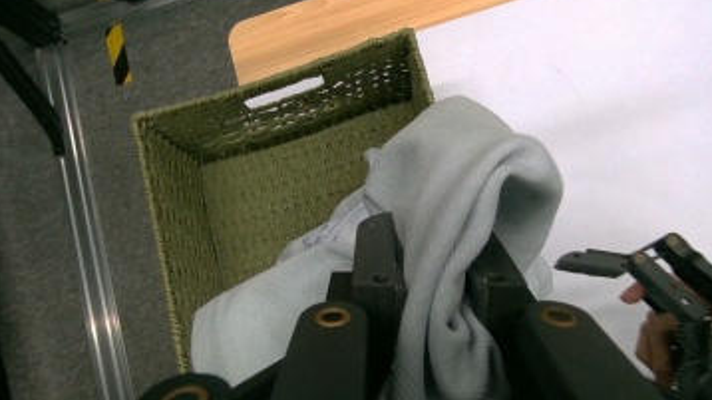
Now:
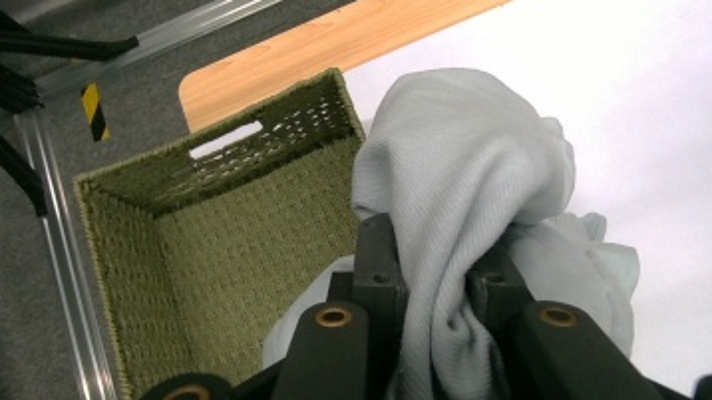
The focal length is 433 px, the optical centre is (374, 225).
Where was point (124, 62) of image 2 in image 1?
[152, 6]
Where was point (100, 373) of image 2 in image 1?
[108, 315]
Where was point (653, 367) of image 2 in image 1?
hidden
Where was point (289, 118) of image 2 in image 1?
[351, 76]
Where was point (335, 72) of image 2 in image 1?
[409, 33]
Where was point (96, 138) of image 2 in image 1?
[118, 81]
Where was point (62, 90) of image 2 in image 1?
[86, 28]
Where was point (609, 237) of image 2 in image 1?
[655, 230]
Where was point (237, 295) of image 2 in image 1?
[278, 250]
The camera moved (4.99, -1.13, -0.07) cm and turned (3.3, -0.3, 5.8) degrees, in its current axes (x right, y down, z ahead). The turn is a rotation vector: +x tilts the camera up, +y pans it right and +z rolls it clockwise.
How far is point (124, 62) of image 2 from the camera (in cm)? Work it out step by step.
In image 1: (152, 6)
Lens distortion: small
Corrected for the turn = (152, 6) rotated by (-3.3, 0.3, -5.8) degrees = (141, 59)
Parallax in x = 141 - 124 = 17 px
Pixels from centre = 141 - 374 = -233 px
Depth = (focal length × move right - pixels from centre × move ahead) / parallax = (433 × 4.99 - (-233) × (-0.07)) / 17 = (2160.67 - 16.31) / 17 = 2144.36 / 17 = 126.1 cm
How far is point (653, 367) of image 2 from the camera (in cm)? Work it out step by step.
In image 1: hidden, so can't triangulate
Depth by eye ≈ 41.1 cm
